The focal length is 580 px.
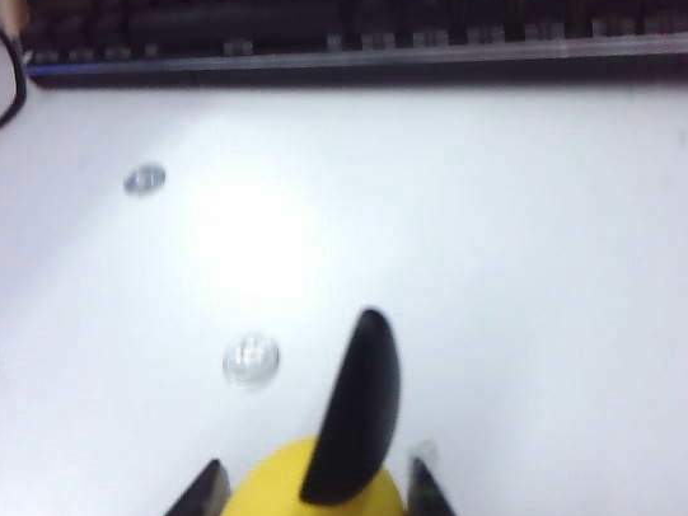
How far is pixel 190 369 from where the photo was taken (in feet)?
0.64

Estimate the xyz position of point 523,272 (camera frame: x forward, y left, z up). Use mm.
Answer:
(189, -59, -5)

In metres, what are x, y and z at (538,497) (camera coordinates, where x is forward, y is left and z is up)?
(0.146, -0.049, -0.061)

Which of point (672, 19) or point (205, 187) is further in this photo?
point (205, 187)

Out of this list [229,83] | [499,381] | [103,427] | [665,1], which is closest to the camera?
[499,381]

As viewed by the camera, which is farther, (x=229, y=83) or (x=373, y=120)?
(x=229, y=83)

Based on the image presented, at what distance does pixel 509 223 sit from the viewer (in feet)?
0.67

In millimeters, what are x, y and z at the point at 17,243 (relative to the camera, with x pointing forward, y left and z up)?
(254, 139, 6)

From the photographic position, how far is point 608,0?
216 mm

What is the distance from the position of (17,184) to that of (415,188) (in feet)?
0.62

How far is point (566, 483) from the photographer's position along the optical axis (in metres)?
0.15

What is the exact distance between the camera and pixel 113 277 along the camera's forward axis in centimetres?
22.8

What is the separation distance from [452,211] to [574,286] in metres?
0.05

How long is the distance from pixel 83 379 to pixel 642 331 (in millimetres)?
180

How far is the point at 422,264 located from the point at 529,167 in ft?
0.20

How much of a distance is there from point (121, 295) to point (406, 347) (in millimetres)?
111

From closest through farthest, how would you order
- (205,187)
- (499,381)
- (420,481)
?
(420,481) → (499,381) → (205,187)

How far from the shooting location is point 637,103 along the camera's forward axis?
0.23 metres

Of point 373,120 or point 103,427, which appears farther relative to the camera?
point 373,120

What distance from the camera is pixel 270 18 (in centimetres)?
26.1

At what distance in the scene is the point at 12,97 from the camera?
1.096ft

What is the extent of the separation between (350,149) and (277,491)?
18.4 centimetres

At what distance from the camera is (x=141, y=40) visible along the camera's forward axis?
29.0 cm
